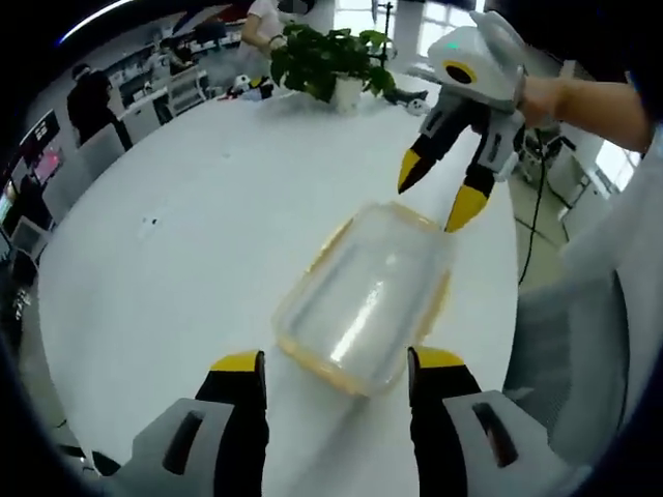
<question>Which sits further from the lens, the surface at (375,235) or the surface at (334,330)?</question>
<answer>The surface at (375,235).</answer>
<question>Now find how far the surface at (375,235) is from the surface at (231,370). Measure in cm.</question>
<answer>25.2 cm.</answer>
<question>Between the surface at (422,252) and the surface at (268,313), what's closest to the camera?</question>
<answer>The surface at (268,313).</answer>
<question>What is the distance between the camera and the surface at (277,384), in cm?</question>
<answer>18.3 cm.</answer>
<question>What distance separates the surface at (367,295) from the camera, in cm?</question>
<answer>24.8 cm.</answer>
